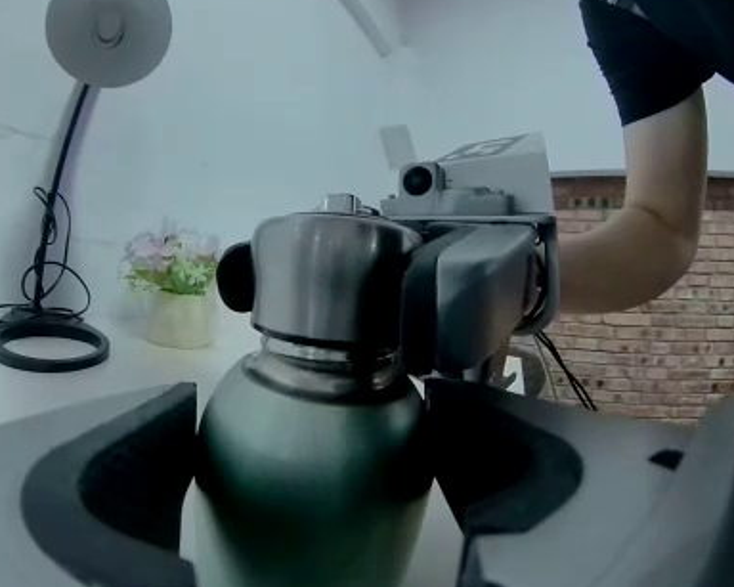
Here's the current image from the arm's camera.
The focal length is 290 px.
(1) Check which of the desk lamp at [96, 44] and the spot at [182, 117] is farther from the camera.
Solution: the spot at [182, 117]
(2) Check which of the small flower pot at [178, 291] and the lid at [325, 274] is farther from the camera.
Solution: the small flower pot
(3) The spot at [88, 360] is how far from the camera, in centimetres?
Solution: approx. 22.2 cm
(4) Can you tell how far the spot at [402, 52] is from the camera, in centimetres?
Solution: approx. 129.5 cm
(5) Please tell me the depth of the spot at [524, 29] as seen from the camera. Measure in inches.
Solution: approx. 42.3 in
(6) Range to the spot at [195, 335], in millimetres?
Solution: approx. 366 mm
